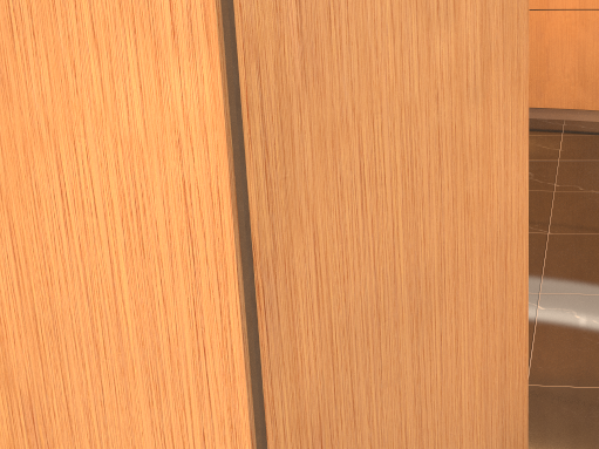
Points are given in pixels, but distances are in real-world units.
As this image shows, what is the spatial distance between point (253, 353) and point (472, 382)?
306 mm

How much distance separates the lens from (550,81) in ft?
28.9

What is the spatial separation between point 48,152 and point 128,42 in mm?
110

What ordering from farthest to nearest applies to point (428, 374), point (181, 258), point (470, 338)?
point (470, 338) > point (428, 374) > point (181, 258)

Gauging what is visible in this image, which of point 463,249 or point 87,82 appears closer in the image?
point 87,82

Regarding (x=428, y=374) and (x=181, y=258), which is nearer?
(x=181, y=258)

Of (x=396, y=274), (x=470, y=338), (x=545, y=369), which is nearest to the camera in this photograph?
(x=396, y=274)

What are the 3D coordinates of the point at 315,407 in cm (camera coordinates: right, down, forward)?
(1, 12, 70)

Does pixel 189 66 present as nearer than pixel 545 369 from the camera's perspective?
Yes

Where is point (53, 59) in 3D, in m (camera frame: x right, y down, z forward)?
(-0.15, -0.10, 0.68)

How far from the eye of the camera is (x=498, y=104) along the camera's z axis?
87 cm

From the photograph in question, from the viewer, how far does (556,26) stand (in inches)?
341

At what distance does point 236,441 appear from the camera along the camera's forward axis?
668mm

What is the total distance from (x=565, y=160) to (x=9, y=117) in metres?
6.78

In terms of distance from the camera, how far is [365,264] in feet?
2.39

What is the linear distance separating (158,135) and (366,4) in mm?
168

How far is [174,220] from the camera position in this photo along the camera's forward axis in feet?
2.14

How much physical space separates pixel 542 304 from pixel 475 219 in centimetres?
352

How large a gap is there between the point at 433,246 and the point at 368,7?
0.66 feet

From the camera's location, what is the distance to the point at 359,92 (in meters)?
0.70

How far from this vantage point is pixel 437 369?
2.74 ft

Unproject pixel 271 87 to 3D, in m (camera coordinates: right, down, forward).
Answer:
(-0.02, -0.08, 0.63)

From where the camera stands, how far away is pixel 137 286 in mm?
688
